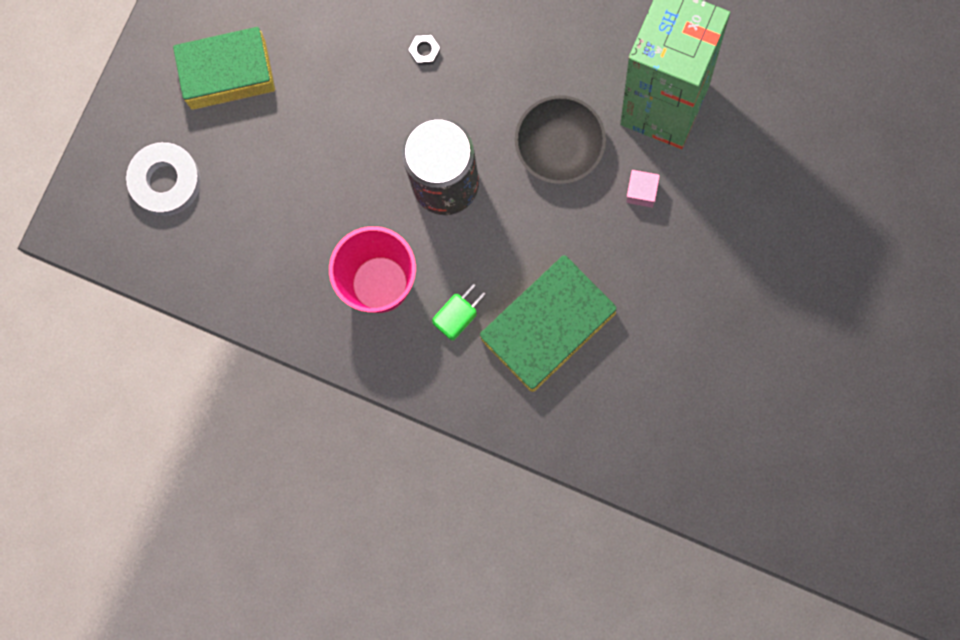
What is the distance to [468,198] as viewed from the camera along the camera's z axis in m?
1.73

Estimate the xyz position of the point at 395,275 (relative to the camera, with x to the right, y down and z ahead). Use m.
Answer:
(-0.082, -0.043, 1.744)

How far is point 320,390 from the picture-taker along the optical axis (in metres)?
2.53

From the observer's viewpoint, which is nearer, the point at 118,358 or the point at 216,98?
the point at 216,98

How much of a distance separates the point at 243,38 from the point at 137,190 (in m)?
0.18

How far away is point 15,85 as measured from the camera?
2626 mm

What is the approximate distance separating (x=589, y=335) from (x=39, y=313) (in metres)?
1.13

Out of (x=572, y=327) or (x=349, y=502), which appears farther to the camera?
(x=349, y=502)

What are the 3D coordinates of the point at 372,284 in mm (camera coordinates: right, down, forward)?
(-104, -34, 1744)

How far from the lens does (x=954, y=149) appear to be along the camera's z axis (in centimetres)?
174.6

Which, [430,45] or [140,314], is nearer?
[430,45]

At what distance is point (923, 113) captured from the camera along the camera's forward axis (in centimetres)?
175.3

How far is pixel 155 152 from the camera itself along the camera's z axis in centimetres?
175.9

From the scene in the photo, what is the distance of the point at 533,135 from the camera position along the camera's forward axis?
69.27 inches

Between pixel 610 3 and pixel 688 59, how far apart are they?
0.26m

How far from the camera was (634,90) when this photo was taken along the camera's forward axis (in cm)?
163.7

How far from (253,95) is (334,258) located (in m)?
0.21
